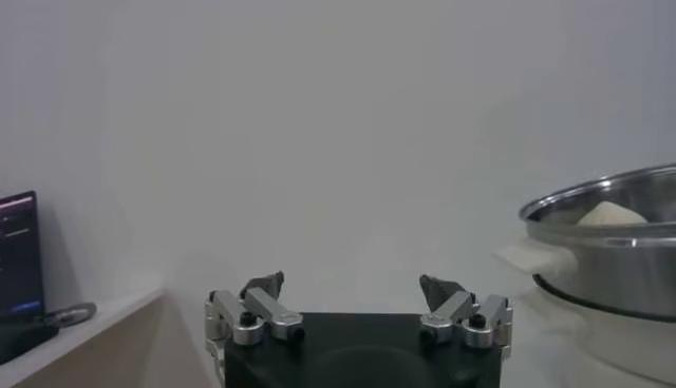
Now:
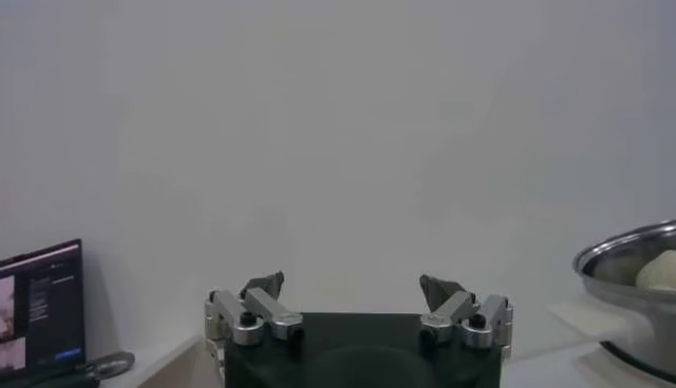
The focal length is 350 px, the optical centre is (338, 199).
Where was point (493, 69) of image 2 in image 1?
[462, 28]
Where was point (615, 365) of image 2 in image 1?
[546, 299]
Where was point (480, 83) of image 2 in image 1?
[448, 42]
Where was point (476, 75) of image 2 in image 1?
[446, 33]
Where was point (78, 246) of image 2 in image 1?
[32, 198]
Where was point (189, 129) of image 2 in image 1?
[150, 77]
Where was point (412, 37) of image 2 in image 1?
out of view
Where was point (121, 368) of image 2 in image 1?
[82, 317]
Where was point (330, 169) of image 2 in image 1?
[297, 124]
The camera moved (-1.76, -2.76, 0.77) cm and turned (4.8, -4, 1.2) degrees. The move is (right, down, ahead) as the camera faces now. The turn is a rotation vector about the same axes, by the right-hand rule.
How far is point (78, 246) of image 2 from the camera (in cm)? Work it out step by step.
Match in image 1: (32, 198)
Lens distortion: small
Corrected for the turn = (32, 198) rotated by (-4.8, 4, -1.2) degrees = (72, 232)
Disparity in y = 232 − 246 = -14 px
Pixels from centre = 232 − 199 = 33 px
Depth = (focal length × move down − pixels from centre × move ahead) ÷ disparity = (350 × (-2.76) − 33 × 0.77) ÷ (-14) = (-966 − 25.41) ÷ (-14) = -991.41 ÷ (-14) = 70.8 cm
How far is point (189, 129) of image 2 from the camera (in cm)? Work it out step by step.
Match in image 1: (150, 77)
Lens distortion: small
Corrected for the turn = (150, 77) rotated by (-4.8, 4, -1.2) degrees = (182, 116)
Disparity in y = 116 − 129 = -13 px
Pixels from centre = 116 − 199 = -83 px
Depth = (focal length × move down − pixels from centre × move ahead) ÷ disparity = (350 × (-2.76) − (-83) × 0.77) ÷ (-13) = (-966 − (-63.91)) ÷ (-13) = -902.09 ÷ (-13) = 69.4 cm
